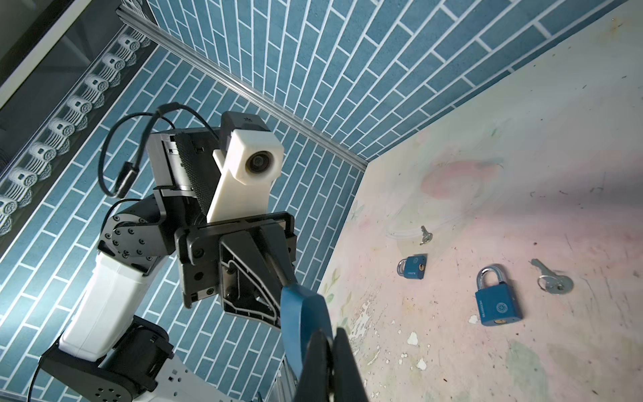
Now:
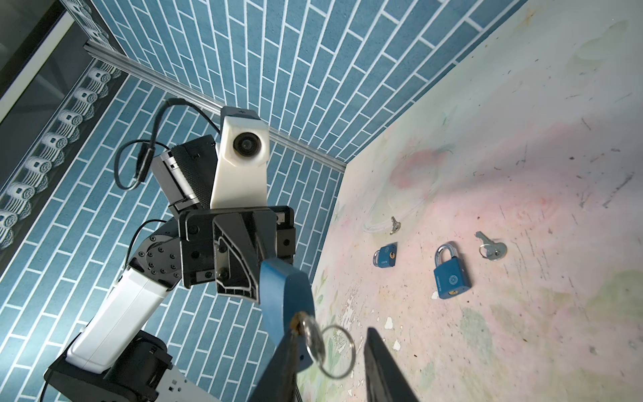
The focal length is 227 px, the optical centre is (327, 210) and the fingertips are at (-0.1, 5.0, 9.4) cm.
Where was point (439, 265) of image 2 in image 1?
[483, 289]
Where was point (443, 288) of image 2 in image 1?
[487, 315]
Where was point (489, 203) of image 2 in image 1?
[551, 229]
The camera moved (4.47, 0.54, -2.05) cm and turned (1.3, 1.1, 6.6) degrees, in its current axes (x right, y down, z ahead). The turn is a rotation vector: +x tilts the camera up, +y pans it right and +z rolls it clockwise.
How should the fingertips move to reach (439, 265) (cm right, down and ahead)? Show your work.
Match in image 1: (483, 289)
Lens distortion: small
Without the rotation = (483, 289) rotated by (-1.3, -1.1, -6.6) degrees = (486, 276)
Parallax in x = 486 - 439 = 47 px
Pixels from centre = 486 - 327 = 159 px
Depth = (focal length * move right - pixels from centre * move ahead) / parallax = (227 * 4.47 - 159 * (-2.05)) / 47 = (1014.69 - (-325.95)) / 47 = 1340.64 / 47 = 28.5 cm
Right of the camera ≈ 14.1 cm
Down from the camera ≈ 6.5 cm
Offset = (right, down, depth) - fingertips = (14.1, 6.5, 28.5) - (-0.1, 5.0, 9.4) = (14.2, 1.5, 19.1) cm
Is that point where the fingertips would close? no
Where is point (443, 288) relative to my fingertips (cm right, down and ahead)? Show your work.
Match in image 1: (487, 315)
Lens distortion: small
Without the rotation = (487, 315) rotated by (-1.3, -1.1, -6.6) degrees = (493, 301)
Parallax in x = 493 - 443 = 50 px
Pixels from centre = 493 - 327 = 166 px
Depth = (focal length * move right - pixels from centre * move ahead) / parallax = (227 * 4.47 - 166 * (-2.05)) / 50 = (1014.69 - (-340.3)) / 50 = 1354.99 / 50 = 27.1 cm
Right of the camera ≈ 13.9 cm
Down from the camera ≈ 8.7 cm
Offset = (right, down, depth) - fingertips = (13.9, 8.7, 27.1) - (-0.1, 5.0, 9.4) = (14.0, 3.7, 17.7) cm
Is that point where the fingertips would close? no
